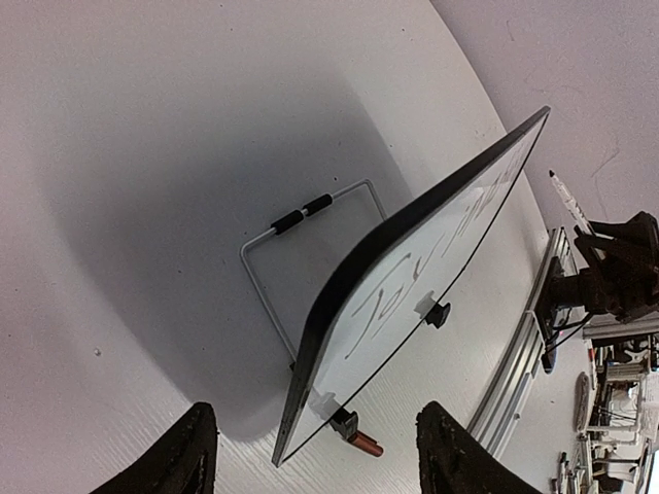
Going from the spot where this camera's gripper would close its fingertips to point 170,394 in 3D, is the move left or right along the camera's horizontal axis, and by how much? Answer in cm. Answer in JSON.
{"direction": "left", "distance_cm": 10.0}

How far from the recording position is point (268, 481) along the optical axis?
22.4 cm

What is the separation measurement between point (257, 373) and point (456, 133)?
44.5cm

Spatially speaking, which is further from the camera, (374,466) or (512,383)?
(512,383)

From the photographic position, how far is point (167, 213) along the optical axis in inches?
8.98

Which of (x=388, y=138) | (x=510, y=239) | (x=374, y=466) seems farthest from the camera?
(x=510, y=239)

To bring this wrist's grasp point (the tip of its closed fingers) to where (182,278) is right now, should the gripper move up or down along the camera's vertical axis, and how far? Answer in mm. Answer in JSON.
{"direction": "up", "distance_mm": 26}

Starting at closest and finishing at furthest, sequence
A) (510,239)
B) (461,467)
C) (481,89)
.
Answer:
(461,467) → (510,239) → (481,89)

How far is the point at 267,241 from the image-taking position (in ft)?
0.886

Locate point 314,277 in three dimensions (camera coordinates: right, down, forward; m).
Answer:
(-0.005, 0.030, 0.289)

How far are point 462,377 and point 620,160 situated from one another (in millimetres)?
560

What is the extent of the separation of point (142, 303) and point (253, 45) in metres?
0.256

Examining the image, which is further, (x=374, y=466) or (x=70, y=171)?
(x=374, y=466)

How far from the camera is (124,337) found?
0.637 ft

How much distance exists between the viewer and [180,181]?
23.8 centimetres

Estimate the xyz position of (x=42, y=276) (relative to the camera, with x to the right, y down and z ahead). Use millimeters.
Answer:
(-173, 22, 170)

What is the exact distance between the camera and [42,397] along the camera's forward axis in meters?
0.152

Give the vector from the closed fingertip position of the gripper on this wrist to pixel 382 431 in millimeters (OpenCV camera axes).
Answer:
(58, 130, 203)

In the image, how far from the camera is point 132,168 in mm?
218

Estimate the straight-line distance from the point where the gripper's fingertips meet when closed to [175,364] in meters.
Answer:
0.154

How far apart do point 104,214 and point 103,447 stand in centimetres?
15.3

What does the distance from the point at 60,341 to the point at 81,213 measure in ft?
0.272

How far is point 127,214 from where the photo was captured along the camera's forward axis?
211mm

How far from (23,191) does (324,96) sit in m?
0.288

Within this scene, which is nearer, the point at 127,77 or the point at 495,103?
the point at 127,77

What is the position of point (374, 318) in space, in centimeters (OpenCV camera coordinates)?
(1.8, 2.6, 11.4)

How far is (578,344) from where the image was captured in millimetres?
703
